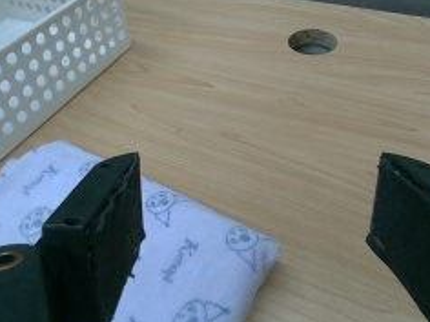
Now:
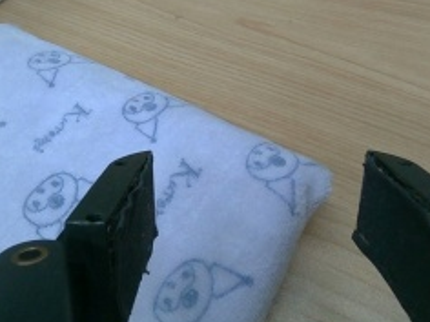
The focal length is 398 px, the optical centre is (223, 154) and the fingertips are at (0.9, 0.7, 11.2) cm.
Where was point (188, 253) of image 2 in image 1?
[191, 296]
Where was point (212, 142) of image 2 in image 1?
[204, 226]
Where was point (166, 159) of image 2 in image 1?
[176, 237]
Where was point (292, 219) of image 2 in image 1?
[254, 274]
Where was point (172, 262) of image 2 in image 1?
[181, 302]
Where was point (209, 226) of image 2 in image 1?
[203, 279]
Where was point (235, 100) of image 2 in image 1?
[220, 194]
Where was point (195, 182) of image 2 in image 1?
[195, 253]
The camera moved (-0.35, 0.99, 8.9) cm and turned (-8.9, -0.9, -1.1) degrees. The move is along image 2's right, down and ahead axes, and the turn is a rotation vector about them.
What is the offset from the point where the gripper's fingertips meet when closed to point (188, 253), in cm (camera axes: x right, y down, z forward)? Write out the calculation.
In image 1: (191, 296)
Lens distortion: small
With the camera's turn undone = (191, 296) rotated by (8.9, 0.9, 1.1) degrees = (196, 229)
Parallax in y = 229 - 253 = -24 px
Pixels from centre = 229 - 154 = 75 px
Depth = (focal length × move down - pixels from centre × move ahead) / parallax = (398 × 0.99 - 75 × 8.9) / (-24) = (394.02 - 667.5) / (-24) = -273.48 / (-24) = 11.4 cm
Right of the camera = (x - centre x) × depth / focal length = (188 - 223) × 11.4 / 398 = -1.0 cm
Down from the camera = (y - centre y) × depth / focal length = (253 - 154) × 11.4 / 398 = 2.8 cm
From the fingertips = (right, down, depth) - fingertips = (-1.0, 2.8, 11.4) - (0.9, 0.7, 11.2) = (-1.9, 2.1, 0.2) cm
Between the fingers? no
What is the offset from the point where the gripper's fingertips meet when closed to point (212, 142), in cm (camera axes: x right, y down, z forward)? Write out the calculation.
In image 1: (204, 226)
Lens distortion: small
With the camera's turn undone = (204, 226) rotated by (8.9, 0.9, 1.1) degrees = (210, 163)
Parallax in y = 163 - 142 = 21 px
Pixels from centre = 163 - 154 = 9 px
Depth = (focal length × move down - pixels from centre × move ahead) / parallax = (398 × 0.99 - 9 × 8.9) / 21 = (394.02 - 80.1) / 21 = 313.92 / 21 = 14.9 cm
Right of the camera = (x - centre x) × depth / focal length = (212 - 223) × 14.9 / 398 = -0.4 cm
Down from the camera = (y - centre y) × depth / focal length = (142 - 154) × 14.9 / 398 = -0.4 cm
From the fingertips = (right, down, depth) - fingertips = (-0.4, -0.4, 14.9) - (0.9, 0.7, 11.2) = (-1.3, -1.1, 3.7) cm
Between the fingers? no
